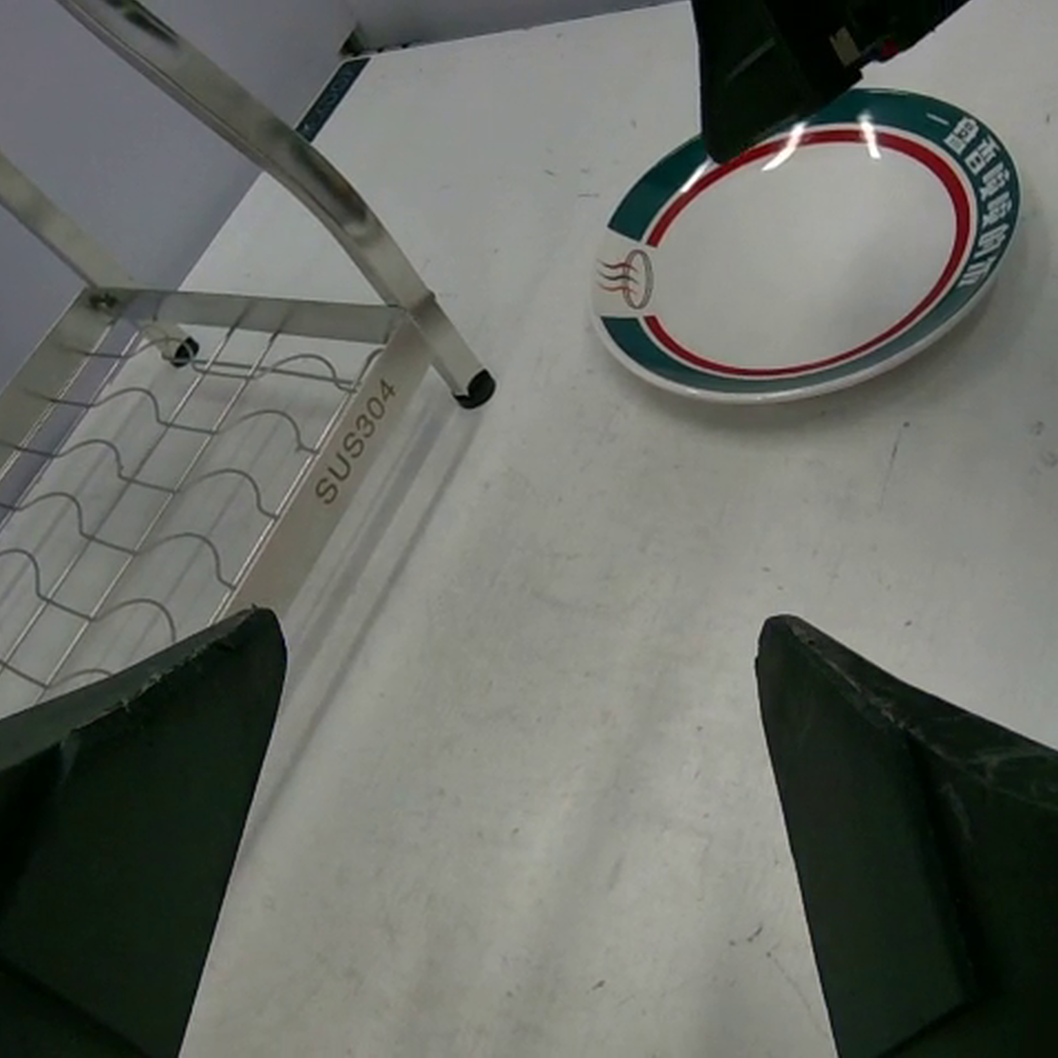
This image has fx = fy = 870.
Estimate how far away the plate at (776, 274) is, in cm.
38.0
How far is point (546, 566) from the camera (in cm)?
39.6
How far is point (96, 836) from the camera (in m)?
0.092
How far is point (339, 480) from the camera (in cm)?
38.7
